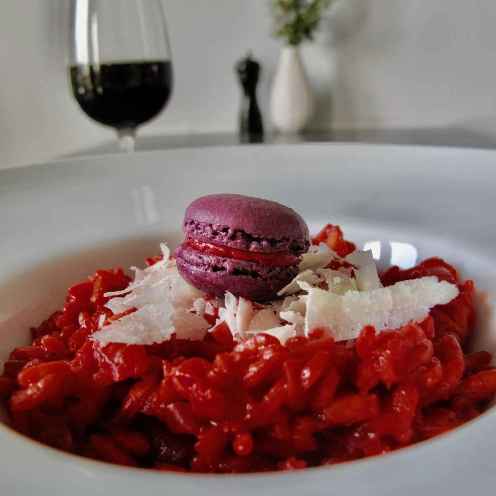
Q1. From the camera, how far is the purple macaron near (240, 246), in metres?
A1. 0.259 metres

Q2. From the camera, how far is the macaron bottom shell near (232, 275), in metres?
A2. 0.262 metres

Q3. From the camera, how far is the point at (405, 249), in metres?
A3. 0.334 metres

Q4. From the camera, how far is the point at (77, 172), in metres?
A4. 0.368 metres

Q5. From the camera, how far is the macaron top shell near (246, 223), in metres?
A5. 0.257 metres

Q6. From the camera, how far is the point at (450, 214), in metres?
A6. 0.333 metres

